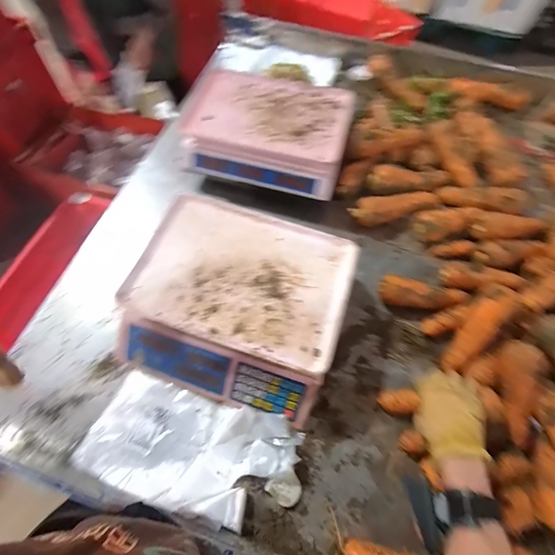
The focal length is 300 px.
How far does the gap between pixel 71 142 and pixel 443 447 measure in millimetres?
1582

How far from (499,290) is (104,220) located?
0.818m

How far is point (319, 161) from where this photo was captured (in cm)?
61.9

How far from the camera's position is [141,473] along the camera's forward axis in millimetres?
459

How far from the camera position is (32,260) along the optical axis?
1063 mm

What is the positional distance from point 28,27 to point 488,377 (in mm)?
1776

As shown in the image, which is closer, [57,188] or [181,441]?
[181,441]

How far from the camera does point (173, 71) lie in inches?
52.97

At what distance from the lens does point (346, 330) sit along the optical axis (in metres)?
0.579

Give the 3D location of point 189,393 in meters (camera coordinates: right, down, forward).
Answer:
(-0.151, 0.198, 0.515)

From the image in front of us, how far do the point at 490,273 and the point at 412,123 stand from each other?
0.462 metres

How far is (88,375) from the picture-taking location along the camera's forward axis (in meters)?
0.532

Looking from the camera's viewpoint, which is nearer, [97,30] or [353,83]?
[353,83]

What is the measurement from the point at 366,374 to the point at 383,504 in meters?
0.190

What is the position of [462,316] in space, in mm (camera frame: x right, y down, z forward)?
(333, 69, 544)

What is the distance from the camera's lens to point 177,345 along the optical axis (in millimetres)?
489

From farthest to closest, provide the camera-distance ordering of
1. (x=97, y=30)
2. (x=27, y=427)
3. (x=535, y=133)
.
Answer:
1. (x=97, y=30)
2. (x=535, y=133)
3. (x=27, y=427)

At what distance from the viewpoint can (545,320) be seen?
514 millimetres

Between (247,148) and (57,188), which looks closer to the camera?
(247,148)

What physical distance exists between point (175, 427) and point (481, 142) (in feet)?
3.080

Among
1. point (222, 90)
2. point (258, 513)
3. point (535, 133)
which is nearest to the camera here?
point (258, 513)

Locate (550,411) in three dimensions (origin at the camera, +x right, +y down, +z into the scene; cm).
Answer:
(42.2, 20.6, 46.8)

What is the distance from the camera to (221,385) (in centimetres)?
49.6
